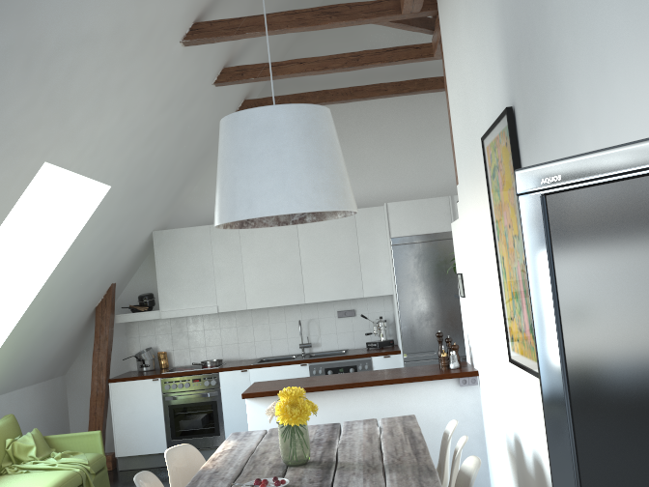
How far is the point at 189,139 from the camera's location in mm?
7990

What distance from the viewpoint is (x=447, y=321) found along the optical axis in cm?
833

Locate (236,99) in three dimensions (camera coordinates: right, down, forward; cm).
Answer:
(-89, -145, 858)

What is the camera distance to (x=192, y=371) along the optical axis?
845cm

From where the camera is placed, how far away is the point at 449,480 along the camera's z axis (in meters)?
4.46

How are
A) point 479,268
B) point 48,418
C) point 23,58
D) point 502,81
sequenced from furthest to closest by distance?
point 48,418 > point 479,268 > point 23,58 > point 502,81

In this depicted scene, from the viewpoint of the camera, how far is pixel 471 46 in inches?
186

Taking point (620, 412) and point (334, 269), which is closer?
point (620, 412)

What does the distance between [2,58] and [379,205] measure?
5481 mm

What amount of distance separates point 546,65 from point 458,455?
6.45ft

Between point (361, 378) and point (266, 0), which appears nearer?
point (361, 378)

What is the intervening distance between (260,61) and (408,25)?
2.41m

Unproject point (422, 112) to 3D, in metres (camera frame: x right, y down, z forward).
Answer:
(1.05, -1.41, 9.22)

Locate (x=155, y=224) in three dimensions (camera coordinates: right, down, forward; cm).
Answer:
(-174, -19, 880)

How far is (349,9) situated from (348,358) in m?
3.59

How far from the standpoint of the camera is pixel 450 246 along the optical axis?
27.4 ft

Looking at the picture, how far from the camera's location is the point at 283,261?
8.75m

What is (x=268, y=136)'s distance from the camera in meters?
3.85

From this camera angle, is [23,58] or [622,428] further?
[23,58]

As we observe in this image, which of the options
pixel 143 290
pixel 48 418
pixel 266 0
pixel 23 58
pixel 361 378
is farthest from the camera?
pixel 143 290

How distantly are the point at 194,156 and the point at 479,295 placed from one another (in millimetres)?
3932

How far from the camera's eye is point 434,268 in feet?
27.4

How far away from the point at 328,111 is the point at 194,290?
503 centimetres
